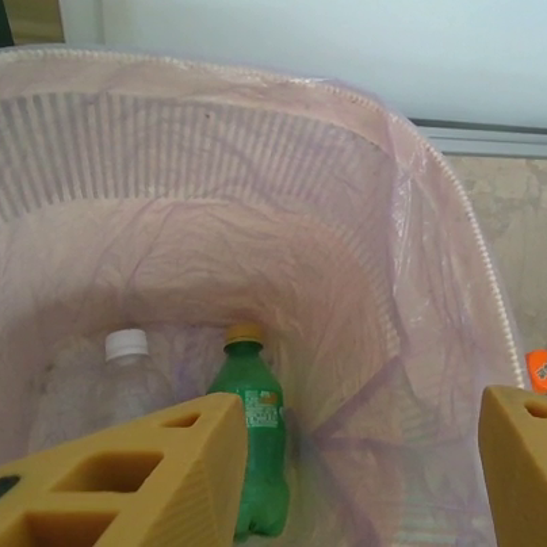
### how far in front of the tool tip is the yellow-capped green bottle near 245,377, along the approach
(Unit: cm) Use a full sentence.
Depth-wise, along the approach, the yellow-capped green bottle near 245,377 lies in front of the fingers by 24.6 cm.

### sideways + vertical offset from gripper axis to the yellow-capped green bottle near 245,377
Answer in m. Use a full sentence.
The in-plane displacement from the gripper axis to the yellow-capped green bottle near 245,377 amounts to 0.087 m to the left and 0.220 m down.

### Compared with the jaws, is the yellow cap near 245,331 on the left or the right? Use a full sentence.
With the gripper as reference, the yellow cap near 245,331 sits to the left.

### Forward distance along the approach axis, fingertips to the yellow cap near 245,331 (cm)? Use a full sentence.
Measured along the approach axis, the fingertips are short of the yellow cap near 245,331 by 29.1 cm.

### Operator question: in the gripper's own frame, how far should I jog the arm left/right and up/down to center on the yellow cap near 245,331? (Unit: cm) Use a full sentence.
The alignment correction needed for the yellow cap near 245,331 in the tool frame is 9.4 cm to the left and 21.0 cm down.

